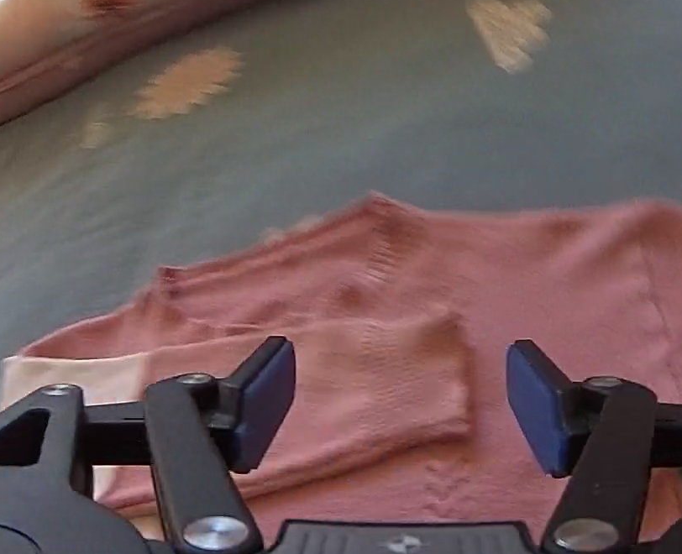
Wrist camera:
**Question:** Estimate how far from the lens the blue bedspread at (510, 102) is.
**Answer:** Approximately 0.468 m.

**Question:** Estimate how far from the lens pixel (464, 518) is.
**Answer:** Approximately 0.271 m.

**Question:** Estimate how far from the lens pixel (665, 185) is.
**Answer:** Approximately 0.359 m.

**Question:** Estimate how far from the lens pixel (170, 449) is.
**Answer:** Approximately 0.080 m.

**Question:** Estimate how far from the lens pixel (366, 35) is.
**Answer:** Approximately 0.629 m.

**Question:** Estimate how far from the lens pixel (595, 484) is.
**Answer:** Approximately 0.067 m.

